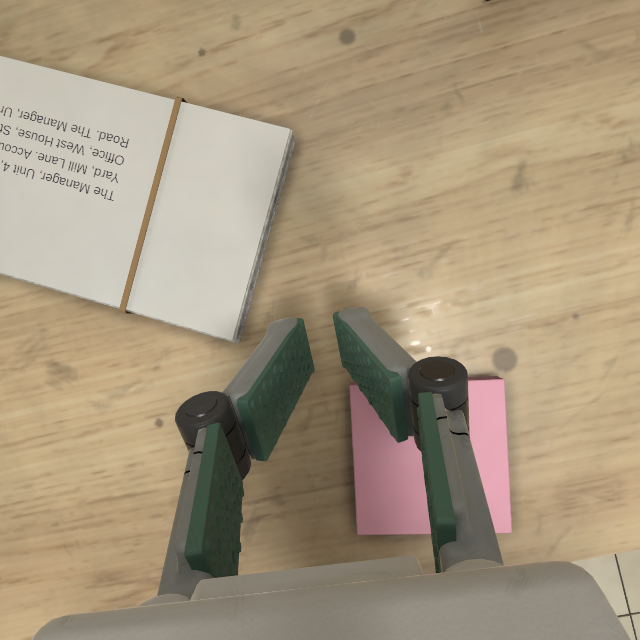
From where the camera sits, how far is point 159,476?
0.753 ft

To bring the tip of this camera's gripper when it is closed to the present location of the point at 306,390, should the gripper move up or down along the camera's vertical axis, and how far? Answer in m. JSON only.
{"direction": "down", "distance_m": 0.025}

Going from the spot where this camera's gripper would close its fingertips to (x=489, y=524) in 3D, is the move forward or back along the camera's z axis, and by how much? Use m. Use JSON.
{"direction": "back", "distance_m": 0.077}

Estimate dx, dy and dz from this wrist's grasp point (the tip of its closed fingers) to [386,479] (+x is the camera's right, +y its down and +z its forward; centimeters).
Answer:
(3.2, 6.8, 5.2)

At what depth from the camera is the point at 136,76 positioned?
22.8 cm

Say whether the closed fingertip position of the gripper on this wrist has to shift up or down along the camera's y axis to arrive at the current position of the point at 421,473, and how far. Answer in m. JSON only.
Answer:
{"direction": "down", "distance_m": 0.064}

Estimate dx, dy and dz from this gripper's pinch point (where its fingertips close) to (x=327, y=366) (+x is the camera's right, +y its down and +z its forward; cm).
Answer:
(0.3, 1.3, 6.4)

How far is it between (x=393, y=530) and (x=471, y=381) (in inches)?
3.32

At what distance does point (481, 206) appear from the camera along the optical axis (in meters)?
0.215

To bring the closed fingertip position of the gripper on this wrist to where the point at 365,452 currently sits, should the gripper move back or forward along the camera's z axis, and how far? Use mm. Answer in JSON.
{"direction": "forward", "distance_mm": 53}

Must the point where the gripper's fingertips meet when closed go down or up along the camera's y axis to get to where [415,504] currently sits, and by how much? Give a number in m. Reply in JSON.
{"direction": "down", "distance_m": 0.080}

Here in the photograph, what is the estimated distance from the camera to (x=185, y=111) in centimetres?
21.3

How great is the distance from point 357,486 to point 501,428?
77mm

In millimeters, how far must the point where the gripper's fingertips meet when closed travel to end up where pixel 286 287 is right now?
74

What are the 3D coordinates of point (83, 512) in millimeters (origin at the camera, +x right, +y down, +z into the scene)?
(-132, 107, 233)

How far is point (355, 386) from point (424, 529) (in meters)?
0.079

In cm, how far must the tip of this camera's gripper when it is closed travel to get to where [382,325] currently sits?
7.0

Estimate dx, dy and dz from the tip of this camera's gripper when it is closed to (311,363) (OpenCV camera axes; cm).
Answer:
(-0.5, 0.5, 0.8)

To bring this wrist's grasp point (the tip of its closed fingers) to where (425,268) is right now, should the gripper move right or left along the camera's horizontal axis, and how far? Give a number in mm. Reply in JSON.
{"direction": "right", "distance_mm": 53}

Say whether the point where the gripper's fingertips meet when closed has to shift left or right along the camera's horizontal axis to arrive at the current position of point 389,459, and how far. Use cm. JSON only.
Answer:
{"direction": "right", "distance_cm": 3.3}
